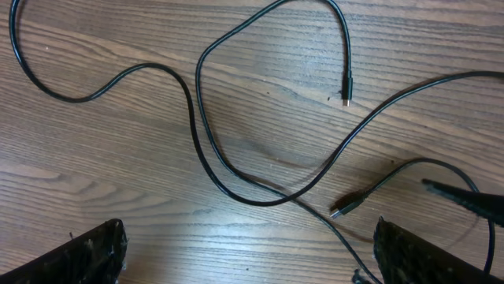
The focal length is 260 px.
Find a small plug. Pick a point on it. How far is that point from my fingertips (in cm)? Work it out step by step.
Where the fingertips would meet: pixel (250, 233), depth: about 9.5 cm
Small plug: pixel (349, 202), depth: about 29.0 cm
Ahead = object depth - fingertip depth = 29.0 - 9.5 = 19.5 cm
Right of the fingertips: about 11.0 cm
Down from the fingertips: about 3.4 cm
Distance = sqrt(ahead^2 + right^2 + down^2) = sqrt(19.5^2 + 11.0^2 + 3.4^2) = 22.6 cm
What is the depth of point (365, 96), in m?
0.27
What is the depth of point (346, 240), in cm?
31.2
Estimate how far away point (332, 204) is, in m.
0.30
